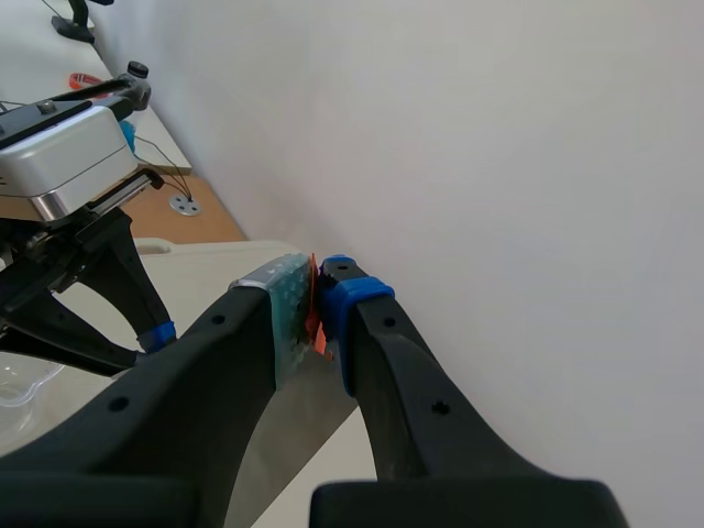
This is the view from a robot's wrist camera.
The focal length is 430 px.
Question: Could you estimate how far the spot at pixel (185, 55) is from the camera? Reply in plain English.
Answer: The camera is 111.9 cm from the spot at pixel (185, 55).

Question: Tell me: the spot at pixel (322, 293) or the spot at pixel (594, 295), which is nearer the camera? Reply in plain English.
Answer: The spot at pixel (322, 293).

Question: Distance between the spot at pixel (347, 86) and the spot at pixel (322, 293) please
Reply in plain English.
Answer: roughly 74.1 cm

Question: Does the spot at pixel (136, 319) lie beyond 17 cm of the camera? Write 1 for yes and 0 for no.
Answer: 1

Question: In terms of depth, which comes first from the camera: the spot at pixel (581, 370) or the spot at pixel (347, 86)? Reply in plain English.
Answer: The spot at pixel (581, 370) is closest.

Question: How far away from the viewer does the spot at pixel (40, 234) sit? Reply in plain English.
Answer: Looks like 18.8 cm.

